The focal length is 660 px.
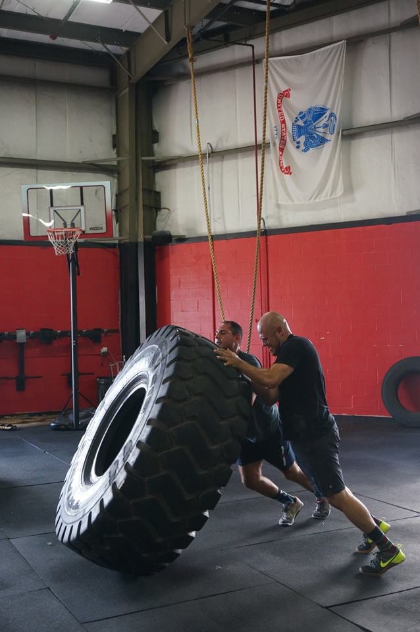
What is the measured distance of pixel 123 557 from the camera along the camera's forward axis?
3162mm

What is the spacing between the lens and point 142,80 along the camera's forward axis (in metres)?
10.3

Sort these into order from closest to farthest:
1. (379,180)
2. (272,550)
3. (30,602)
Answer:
(30,602), (272,550), (379,180)

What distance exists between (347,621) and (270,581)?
553 mm

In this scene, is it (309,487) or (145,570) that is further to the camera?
(309,487)

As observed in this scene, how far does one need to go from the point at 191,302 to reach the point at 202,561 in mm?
6598

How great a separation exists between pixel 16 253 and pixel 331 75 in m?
5.09

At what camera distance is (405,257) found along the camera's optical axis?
27.5 ft

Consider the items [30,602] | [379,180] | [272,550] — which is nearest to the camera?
[30,602]

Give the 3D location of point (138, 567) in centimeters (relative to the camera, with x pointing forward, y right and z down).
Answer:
(325, -35, 125)

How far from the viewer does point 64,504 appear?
3.72m

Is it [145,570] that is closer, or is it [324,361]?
[145,570]

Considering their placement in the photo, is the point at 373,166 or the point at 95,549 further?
the point at 373,166

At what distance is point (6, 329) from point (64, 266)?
129 cm

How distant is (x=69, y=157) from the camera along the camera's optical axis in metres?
10.3

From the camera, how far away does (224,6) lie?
28.8 ft

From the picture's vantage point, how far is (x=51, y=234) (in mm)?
8695

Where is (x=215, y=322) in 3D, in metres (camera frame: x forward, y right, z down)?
(9.85, 0.08, 0.10)

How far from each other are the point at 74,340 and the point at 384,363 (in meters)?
4.09

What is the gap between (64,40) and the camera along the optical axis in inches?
387

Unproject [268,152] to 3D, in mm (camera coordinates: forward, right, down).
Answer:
(9336, 839, -2330)

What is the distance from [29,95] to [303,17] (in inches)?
167

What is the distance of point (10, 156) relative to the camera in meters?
9.84
